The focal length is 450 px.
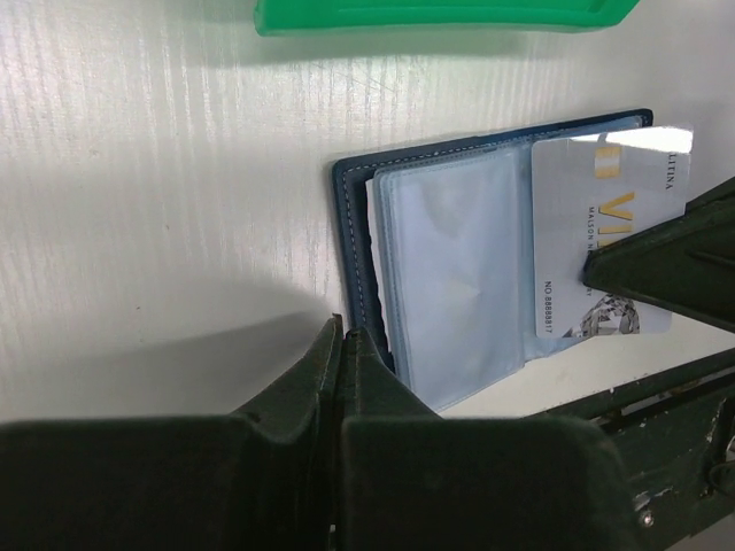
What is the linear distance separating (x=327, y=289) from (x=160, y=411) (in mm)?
65

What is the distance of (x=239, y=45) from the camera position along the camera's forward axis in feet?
0.41

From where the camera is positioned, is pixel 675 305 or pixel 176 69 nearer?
pixel 176 69

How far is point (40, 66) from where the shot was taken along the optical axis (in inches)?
4.14

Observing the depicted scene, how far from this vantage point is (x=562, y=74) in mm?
180

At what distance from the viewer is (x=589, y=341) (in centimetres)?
23.1

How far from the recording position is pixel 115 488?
3.1cm

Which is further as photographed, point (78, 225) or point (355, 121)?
point (355, 121)

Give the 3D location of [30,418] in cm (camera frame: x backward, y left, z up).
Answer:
(-12.1, 9.3, -3.7)

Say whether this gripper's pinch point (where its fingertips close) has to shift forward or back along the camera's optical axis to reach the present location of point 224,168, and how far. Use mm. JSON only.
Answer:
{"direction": "back", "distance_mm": 20}

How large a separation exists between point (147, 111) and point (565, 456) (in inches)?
4.95

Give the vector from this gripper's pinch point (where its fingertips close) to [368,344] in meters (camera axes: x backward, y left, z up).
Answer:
(0.024, -0.006, 0.001)

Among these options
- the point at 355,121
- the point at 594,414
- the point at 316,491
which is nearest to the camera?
the point at 316,491

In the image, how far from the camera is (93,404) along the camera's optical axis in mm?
128

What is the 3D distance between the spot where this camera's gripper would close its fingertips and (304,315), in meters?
0.02

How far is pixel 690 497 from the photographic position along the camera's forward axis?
1.082 ft

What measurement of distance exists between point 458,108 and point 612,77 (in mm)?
84

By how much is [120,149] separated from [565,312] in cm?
17.2

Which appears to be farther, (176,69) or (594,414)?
(594,414)

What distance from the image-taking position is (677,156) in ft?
0.53

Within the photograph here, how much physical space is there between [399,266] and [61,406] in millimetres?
108

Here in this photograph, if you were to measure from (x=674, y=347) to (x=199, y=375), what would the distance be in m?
0.27

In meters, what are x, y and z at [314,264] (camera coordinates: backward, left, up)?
(-0.149, 0.019, 0.005)

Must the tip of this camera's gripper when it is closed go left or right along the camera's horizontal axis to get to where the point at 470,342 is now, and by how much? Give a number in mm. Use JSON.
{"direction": "right", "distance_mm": 46}

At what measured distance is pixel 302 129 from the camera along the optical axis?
13.7 centimetres

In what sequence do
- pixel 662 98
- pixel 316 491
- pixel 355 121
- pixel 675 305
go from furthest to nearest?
pixel 662 98 > pixel 675 305 > pixel 355 121 > pixel 316 491

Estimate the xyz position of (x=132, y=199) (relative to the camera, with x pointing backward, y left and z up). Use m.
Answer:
(-0.120, 0.064, 0.022)
